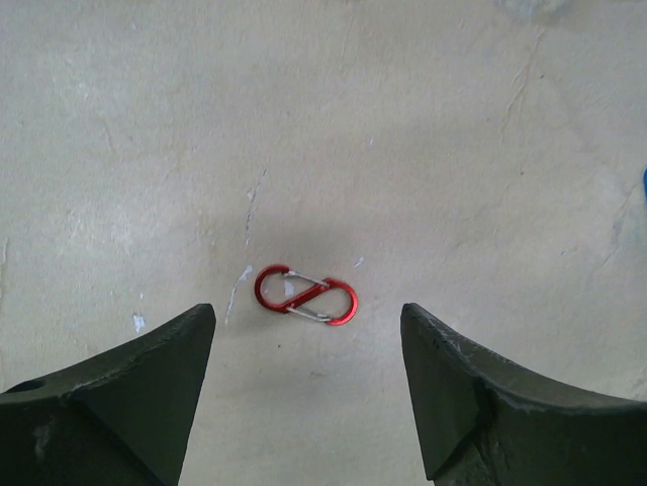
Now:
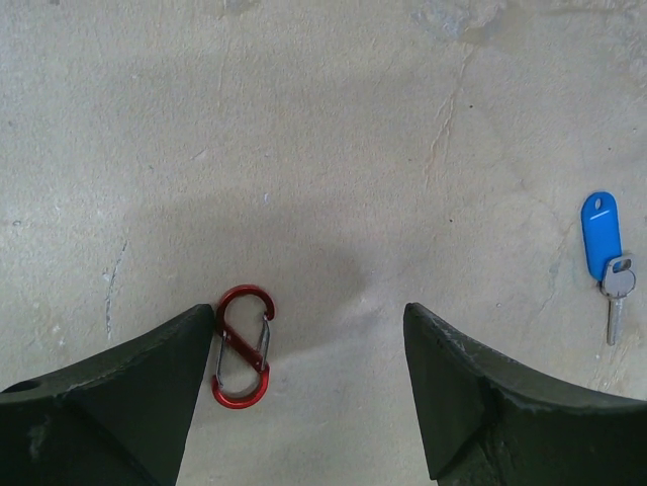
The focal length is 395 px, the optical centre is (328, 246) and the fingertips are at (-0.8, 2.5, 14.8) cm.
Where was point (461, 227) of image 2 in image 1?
[530, 180]
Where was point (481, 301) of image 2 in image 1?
[548, 248]
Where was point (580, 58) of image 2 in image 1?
[643, 37]
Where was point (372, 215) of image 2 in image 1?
[454, 164]
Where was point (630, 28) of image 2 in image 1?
out of view
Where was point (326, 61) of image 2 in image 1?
[423, 36]
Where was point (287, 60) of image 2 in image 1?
[393, 35]
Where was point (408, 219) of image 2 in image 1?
[485, 169]
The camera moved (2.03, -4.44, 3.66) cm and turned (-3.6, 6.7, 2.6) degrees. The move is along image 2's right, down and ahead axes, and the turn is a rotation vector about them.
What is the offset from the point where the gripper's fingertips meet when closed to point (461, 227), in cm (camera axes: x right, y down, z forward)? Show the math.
In image 1: (530, 180)
Lens distortion: small
Without the rotation = (530, 180) rotated by (3.6, -6.7, -2.6) degrees = (473, 150)
Parallax in y = 150 - 227 = -77 px
Pixels from centre = 150 - 246 = -96 px
Depth = (focal length * move down - pixels from centre * move ahead) / parallax = (395 * (-4.44) - (-96) * 3.66) / (-77) = (-1753.8 - (-351.36)) / (-77) = -1402.44 / (-77) = 18.2 cm
Right of the camera = (x - centre x) * depth / focal length = (461 - 328) * 18.2 / 395 = 6.1 cm
Down from the camera = (y - centre y) * depth / focal length = (227 - 246) * 18.2 / 395 = -0.9 cm
Offset = (right, down, depth) - fingertips = (6.1, -0.9, 18.2) - (-0.8, 2.5, 14.8) = (6.9, -3.4, 3.4) cm
If I closed now, would that point be between the fingertips? no
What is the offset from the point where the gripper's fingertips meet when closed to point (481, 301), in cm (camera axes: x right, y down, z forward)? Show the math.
In image 1: (548, 248)
Lens distortion: small
Without the rotation = (548, 248) rotated by (3.6, -6.7, -2.6) degrees = (491, 215)
Parallax in y = 215 - 301 = -86 px
Pixels from centre = 215 - 246 = -31 px
Depth = (focal length * move down - pixels from centre * move ahead) / parallax = (395 * (-4.44) - (-31) * 3.66) / (-86) = (-1753.8 - (-113.46)) / (-86) = -1640.34 / (-86) = 19.1 cm
Right of the camera = (x - centre x) * depth / focal length = (481 - 328) * 19.1 / 395 = 7.4 cm
Down from the camera = (y - centre y) * depth / focal length = (301 - 246) * 19.1 / 395 = 2.7 cm
Offset = (right, down, depth) - fingertips = (7.4, 2.7, 19.1) - (-0.8, 2.5, 14.8) = (8.2, 0.2, 4.3) cm
If I closed now, would that point be between the fingertips? no
